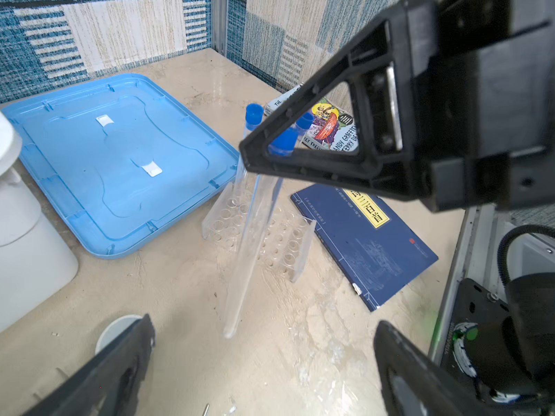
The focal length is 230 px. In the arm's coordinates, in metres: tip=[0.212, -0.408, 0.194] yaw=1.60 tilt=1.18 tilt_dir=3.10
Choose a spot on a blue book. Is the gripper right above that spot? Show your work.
Blue book: pixel (381, 256)
Where the gripper would land: (232, 383)
Error right in the image ≈ 0.198 m
Error up in the image ≈ 0.133 m
Image right, in the arm's axes = (cos(yaw), sin(yaw)) = (cos(1.60), sin(1.60)) = (-0.029, 1.000)
Image up, in the arm's axes = (-sin(yaw), cos(yaw)) = (-1.000, -0.029)
Move = error right × image right + error up × image up = 0.198 × (-0.029, 1.000) + 0.133 × (-1.000, -0.029) = (-0.139, 0.194) m
Goal = tip + move = (0.212, -0.408) + (-0.139, 0.194) = (0.073, -0.214) m
Length of the move = √((-0.139)² + 0.194²) = 0.239 m
Lined up (within 0.02 m)? 0.239 ≥ 0.02, so no
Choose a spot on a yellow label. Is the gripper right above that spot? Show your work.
Yellow label: pixel (374, 214)
Where the gripper would land: (232, 383)
Error right in the image ≈ 0.206 m
Error up in the image ≈ 0.199 m
Image right, in the arm's axes = (cos(yaw), sin(yaw)) = (cos(1.60), sin(1.60)) = (-0.029, 1.000)
Image up, in the arm's axes = (-sin(yaw), cos(yaw)) = (-1.000, -0.029)
Move = error right × image right + error up × image up = 0.206 × (-0.029, 1.000) + 0.199 × (-1.000, -0.029) = (-0.205, 0.200) m
Goal = tip + move = (0.212, -0.408) + (-0.205, 0.200) = (0.007, -0.208) m
Length of the move = √((-0.205)² + 0.200²) = 0.286 m
Lined up (within 0.02 m)? 0.286 ≥ 0.02, so no
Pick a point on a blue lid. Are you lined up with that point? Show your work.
Blue lid: pixel (124, 161)
Where the gripper would land: (232, 383)
Error right in the image ≈ -0.184 m
Error up in the image ≈ 0.256 m
Image right, in the arm's axes = (cos(yaw), sin(yaw)) = (cos(1.60), sin(1.60)) = (-0.029, 1.000)
Image up, in the arm's axes = (-sin(yaw), cos(yaw)) = (-1.000, -0.029)
Move = error right × image right + error up × image up = -0.184 × (-0.029, 1.000) + 0.256 × (-1.000, -0.029) = (-0.251, -0.191) m
Goal = tip + move = (0.212, -0.408) + (-0.251, -0.191) = (-0.039, -0.599) m
Length of the move = √((-0.251)² + (-0.191)²) = 0.315 m
Lined up (within 0.02 m)? 0.315 ≥ 0.02, so no
